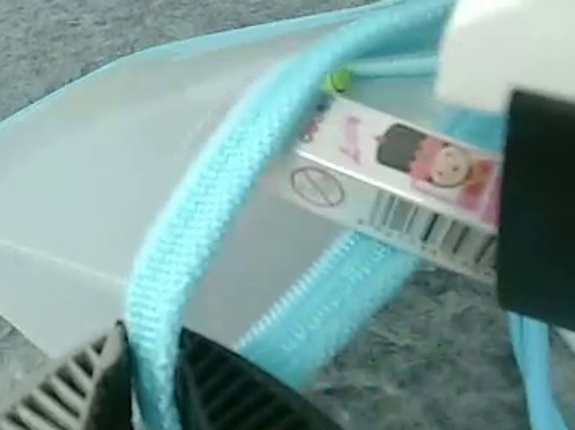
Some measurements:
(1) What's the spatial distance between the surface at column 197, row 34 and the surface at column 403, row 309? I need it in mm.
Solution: The segment joining the surface at column 197, row 34 and the surface at column 403, row 309 has a length of 146 mm.
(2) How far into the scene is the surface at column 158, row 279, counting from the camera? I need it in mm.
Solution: The surface at column 158, row 279 has a depth from the camera of 118 mm.
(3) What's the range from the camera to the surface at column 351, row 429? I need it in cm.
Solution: Relative to the camera, the surface at column 351, row 429 sits at a depth of 19.6 cm.
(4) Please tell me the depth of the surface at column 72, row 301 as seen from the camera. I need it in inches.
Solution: Measured from the camera, the surface at column 72, row 301 is 8.8 in away.
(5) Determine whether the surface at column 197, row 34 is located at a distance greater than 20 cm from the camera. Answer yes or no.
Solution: yes
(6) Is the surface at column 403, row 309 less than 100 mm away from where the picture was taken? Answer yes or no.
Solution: no
